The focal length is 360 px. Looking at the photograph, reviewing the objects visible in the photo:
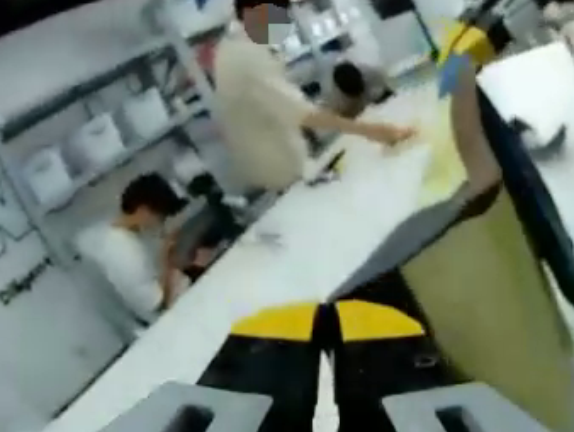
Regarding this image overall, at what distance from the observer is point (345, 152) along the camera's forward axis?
1.12 metres

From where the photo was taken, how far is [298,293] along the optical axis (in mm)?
665

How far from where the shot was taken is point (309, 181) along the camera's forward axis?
3.483 ft

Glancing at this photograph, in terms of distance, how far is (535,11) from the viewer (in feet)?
0.69

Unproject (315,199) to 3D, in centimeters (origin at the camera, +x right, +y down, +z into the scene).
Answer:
(7.3, -4.2, 94.5)

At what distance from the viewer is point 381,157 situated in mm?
974

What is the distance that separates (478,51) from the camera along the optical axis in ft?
0.76

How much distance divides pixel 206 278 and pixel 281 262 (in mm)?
205

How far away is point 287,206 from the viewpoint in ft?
3.25

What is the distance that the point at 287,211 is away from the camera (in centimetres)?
95.9

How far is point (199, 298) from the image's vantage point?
0.79m

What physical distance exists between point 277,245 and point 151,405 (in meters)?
0.78

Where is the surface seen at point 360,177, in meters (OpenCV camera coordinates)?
(0.194, -0.099, 0.934)

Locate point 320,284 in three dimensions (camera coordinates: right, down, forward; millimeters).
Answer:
(59, 128, 659)
